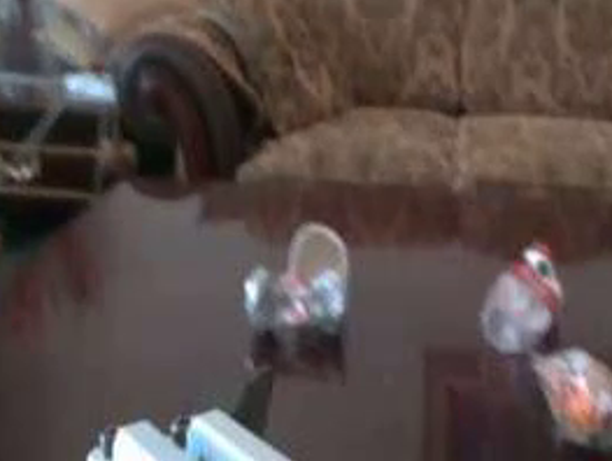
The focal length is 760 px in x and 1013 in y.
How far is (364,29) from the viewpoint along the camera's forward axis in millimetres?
2426

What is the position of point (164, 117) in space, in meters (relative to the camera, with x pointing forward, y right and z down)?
(2.007, -0.358, -0.223)

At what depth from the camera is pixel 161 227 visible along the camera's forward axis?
133.6 centimetres

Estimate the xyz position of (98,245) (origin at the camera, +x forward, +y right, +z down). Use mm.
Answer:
(1259, -322, 14)

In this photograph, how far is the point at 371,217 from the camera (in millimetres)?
1375

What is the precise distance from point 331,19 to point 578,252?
1.397 m

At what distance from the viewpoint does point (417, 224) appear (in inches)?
52.74

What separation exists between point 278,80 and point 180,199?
684 mm

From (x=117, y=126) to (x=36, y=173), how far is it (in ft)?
1.002

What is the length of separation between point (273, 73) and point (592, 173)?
871 millimetres

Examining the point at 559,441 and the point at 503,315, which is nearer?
the point at 559,441

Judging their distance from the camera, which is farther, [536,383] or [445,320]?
[445,320]

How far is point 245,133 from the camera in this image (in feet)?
6.676

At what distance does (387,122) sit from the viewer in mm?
2221

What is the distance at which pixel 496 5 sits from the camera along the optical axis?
2.361 meters

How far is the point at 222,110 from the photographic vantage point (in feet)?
6.536

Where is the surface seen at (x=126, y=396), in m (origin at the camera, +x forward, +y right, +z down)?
(0.875, -0.191, 0.134)

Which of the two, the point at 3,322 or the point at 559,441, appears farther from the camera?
the point at 3,322

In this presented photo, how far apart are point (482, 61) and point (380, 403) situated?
169.5cm

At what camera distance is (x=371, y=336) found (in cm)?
98.2

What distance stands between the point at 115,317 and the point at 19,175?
131.8cm
